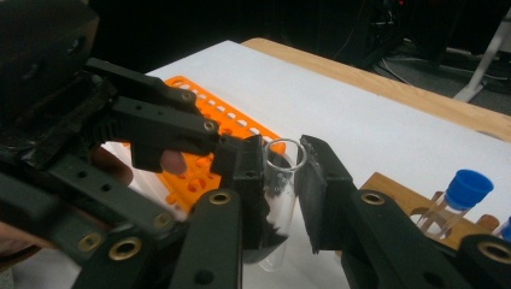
Operator: Which side of the blue cap at (470, 186), right or left, should a spoon go if it must sit between the blue cap at (470, 186) and the graduated tube at (279, 171) in the picture?
Robot: Left
Operator: A robot ignoring depth compares the image sizes of the graduated tube at (279, 171) and the blue cap at (470, 186). Would it underestimate or overestimate the true size of the graduated tube at (279, 171) relative to the blue cap at (470, 186)?
Robot: Overestimate
Operator: If this photo were mirrored horizontally, which would appear on the left, the blue cap at (470, 186) or the graduated tube at (279, 171)?
Robot: The blue cap
